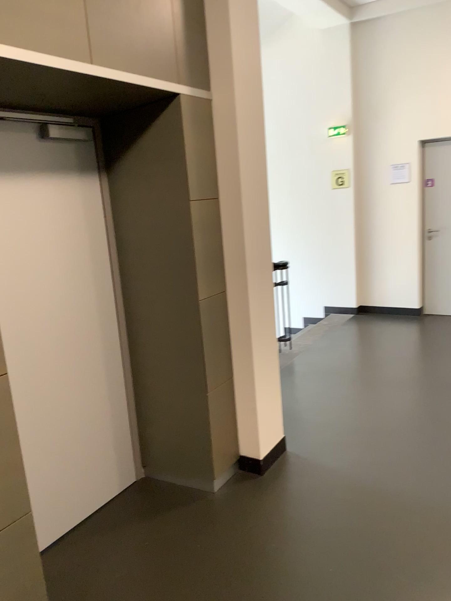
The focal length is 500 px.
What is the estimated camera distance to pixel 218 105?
250 cm

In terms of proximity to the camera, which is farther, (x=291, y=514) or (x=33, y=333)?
(x=291, y=514)

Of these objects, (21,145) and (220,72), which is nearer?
(21,145)

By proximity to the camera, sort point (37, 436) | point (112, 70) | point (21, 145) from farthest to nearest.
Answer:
point (37, 436), point (21, 145), point (112, 70)

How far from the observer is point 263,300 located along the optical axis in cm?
280

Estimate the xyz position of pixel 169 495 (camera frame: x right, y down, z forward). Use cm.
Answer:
(-30, 111, 275)

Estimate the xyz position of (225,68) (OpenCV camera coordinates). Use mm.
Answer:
(5, -1117, 2469)

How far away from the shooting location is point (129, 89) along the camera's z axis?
7.09 ft

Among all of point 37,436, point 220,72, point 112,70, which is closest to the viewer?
point 112,70

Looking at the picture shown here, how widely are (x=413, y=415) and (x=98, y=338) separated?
2.19m

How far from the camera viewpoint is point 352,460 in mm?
2941

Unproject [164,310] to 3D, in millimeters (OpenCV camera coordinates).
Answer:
(-320, 85, 2666)

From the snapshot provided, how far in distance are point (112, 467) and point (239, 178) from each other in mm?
1713

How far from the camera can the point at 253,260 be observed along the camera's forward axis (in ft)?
9.03

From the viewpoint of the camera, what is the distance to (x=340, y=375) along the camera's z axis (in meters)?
4.25

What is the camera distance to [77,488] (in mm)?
2537

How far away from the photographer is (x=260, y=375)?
2.86m

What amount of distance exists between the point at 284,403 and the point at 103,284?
1.81m

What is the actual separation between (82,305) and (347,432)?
1.91m

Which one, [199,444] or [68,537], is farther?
[199,444]

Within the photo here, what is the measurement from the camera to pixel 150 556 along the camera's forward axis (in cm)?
228

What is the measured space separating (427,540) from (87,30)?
2.55 meters

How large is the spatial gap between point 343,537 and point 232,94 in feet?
7.17
